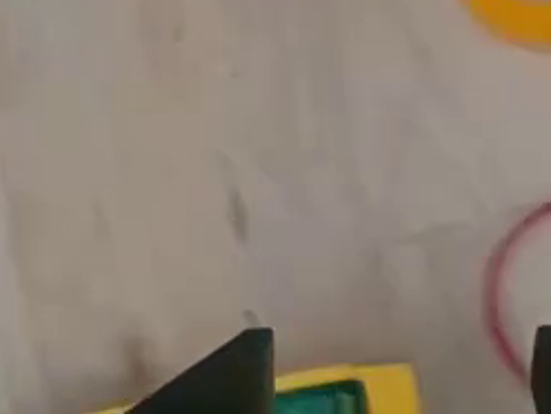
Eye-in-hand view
| estimated depth of the surface at <158, 63> | 19.5 cm |
| estimated depth of the surface at <432, 250> | 17.6 cm |
| estimated depth of the surface at <401, 250> | 17.7 cm |
